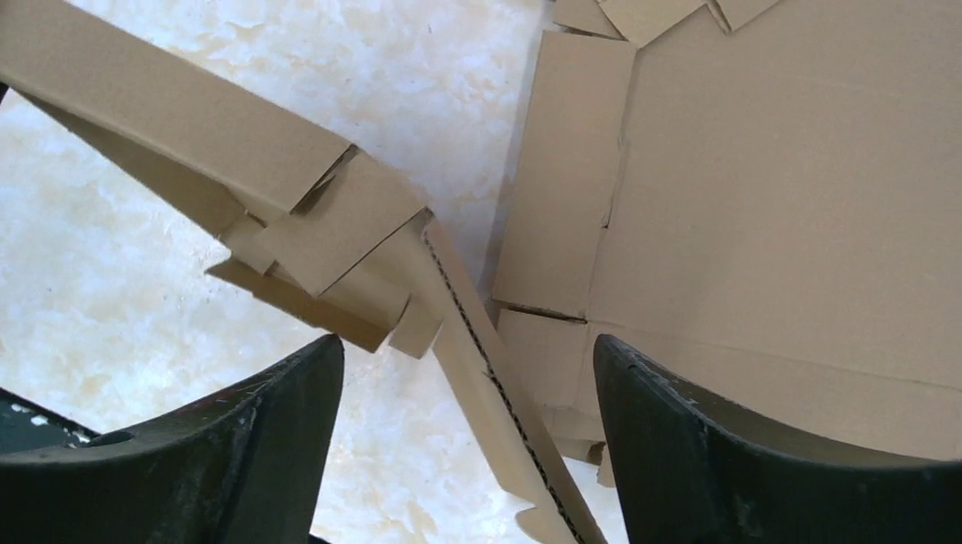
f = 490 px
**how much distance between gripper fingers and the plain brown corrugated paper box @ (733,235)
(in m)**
0.243 m.

